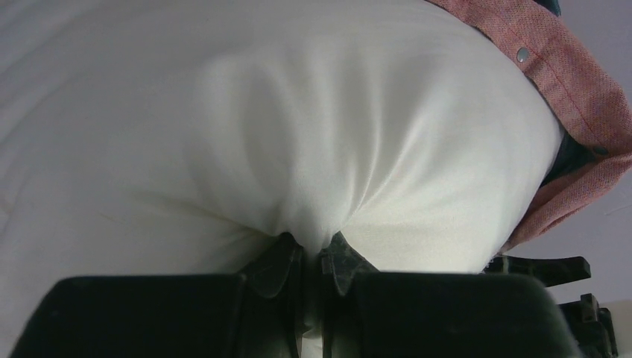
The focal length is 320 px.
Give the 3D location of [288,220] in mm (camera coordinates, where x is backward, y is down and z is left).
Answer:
(-119, 14, 10)

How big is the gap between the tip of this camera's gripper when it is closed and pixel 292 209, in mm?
31

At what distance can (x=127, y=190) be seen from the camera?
12.6 cm

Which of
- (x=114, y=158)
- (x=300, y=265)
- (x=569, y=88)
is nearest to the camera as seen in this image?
(x=300, y=265)

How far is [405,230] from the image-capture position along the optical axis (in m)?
0.157

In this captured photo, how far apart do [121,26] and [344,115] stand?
0.341 ft

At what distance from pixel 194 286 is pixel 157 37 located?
13.5cm

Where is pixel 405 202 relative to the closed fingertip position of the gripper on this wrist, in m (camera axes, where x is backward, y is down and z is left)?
(-0.003, -0.008, -0.045)

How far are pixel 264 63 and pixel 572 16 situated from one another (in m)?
0.798

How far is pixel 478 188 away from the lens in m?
0.185

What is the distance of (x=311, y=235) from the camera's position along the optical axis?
0.363ft

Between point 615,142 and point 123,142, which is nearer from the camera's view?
point 123,142

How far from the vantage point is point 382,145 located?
0.145 metres

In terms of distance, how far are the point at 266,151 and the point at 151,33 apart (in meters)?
0.072

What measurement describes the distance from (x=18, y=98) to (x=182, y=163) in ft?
0.237

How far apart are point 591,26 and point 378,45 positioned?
0.735m

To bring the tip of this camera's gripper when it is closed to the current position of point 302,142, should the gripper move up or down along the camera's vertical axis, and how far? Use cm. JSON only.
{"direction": "up", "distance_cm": 3.3}

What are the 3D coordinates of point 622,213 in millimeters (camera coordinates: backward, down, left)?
(-642, 65, -618)

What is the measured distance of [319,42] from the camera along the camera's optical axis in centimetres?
14.9

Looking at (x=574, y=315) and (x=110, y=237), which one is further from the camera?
(x=574, y=315)

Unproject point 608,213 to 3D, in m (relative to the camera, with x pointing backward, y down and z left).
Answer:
(-0.658, 0.067, -0.605)

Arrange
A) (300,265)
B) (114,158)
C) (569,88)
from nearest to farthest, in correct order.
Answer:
(300,265)
(114,158)
(569,88)

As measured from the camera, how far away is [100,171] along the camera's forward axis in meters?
0.125

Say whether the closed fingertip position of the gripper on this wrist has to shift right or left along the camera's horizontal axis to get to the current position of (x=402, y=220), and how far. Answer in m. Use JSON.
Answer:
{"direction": "right", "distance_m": 0.044}

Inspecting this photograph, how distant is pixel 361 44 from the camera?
0.158 m

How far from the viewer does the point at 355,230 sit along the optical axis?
14.3 centimetres

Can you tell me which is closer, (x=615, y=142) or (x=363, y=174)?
(x=363, y=174)
